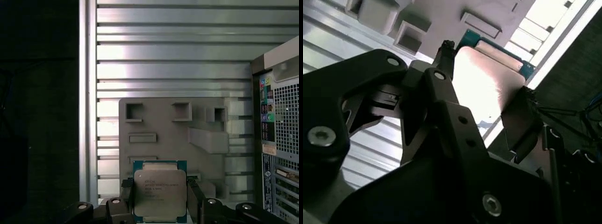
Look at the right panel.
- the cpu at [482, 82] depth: 0.14 m.
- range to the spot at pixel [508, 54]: 0.14 m.
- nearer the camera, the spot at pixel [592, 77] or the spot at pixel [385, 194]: The spot at pixel [385, 194].
